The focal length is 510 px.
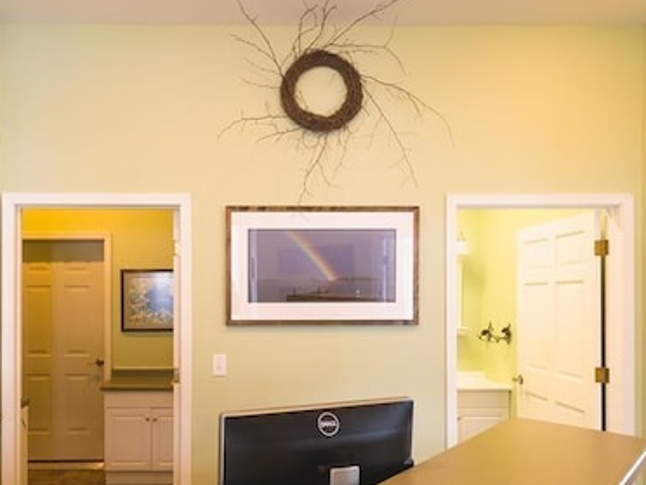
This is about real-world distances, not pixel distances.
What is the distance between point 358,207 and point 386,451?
1575 millimetres

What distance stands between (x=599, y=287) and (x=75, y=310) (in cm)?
390

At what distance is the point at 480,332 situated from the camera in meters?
4.44

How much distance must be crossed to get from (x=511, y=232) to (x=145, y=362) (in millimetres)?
3132

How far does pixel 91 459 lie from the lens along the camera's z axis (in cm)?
409

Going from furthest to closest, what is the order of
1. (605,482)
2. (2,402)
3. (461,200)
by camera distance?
1. (461,200)
2. (2,402)
3. (605,482)

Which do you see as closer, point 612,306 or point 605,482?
point 605,482

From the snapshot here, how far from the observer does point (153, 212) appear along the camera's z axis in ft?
14.3

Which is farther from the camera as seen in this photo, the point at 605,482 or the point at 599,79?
the point at 599,79

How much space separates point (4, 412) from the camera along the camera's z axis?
2.31 metres

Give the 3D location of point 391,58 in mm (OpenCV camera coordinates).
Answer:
(327, -951, 2886)

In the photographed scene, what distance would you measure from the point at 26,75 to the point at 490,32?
2440mm

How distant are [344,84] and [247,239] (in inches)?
37.4

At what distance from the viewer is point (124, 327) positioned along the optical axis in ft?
13.8

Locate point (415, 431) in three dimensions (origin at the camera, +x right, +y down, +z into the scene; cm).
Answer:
(47, 100, 271)

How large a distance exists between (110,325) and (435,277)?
2826 mm

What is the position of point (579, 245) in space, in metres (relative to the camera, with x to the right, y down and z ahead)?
(1.44, 0.04, 3.27)

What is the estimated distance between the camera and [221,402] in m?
2.55

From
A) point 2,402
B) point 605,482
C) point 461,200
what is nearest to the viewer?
point 605,482

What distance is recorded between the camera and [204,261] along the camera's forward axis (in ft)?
8.55

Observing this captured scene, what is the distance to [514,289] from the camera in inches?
157

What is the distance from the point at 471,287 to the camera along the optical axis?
458 cm
